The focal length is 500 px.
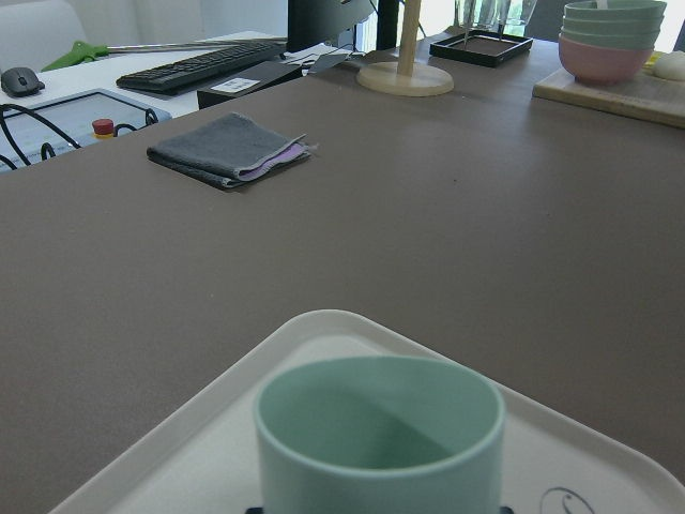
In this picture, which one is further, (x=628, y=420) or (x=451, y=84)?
(x=451, y=84)

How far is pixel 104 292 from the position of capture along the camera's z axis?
335 millimetres

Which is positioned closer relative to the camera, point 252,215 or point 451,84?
point 252,215

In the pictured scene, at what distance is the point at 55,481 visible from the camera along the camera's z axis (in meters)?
0.225

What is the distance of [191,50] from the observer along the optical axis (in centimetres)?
128.4

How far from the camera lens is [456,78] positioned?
80.1 cm

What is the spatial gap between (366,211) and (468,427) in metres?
0.263

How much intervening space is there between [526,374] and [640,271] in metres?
0.159

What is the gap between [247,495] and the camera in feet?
0.727

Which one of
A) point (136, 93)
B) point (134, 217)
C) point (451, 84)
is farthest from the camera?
point (136, 93)

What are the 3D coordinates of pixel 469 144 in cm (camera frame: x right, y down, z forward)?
(14.5, -13.4, 57.4)

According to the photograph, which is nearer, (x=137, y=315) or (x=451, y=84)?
(x=137, y=315)

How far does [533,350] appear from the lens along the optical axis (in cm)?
30.4

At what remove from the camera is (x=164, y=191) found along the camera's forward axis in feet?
1.500

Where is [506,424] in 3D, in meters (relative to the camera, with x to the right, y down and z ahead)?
(0.084, 0.084, 0.255)

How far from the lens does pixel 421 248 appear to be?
0.391 meters

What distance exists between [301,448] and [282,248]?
8.49 inches

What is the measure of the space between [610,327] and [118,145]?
49.9 centimetres

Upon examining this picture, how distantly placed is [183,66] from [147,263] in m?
0.833

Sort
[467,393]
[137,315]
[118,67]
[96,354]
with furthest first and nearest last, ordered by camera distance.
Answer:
[118,67]
[137,315]
[96,354]
[467,393]

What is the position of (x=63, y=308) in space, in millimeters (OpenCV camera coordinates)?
(-180, 32, 321)

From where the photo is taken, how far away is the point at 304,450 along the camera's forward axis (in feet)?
0.613

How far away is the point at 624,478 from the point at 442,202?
0.898ft
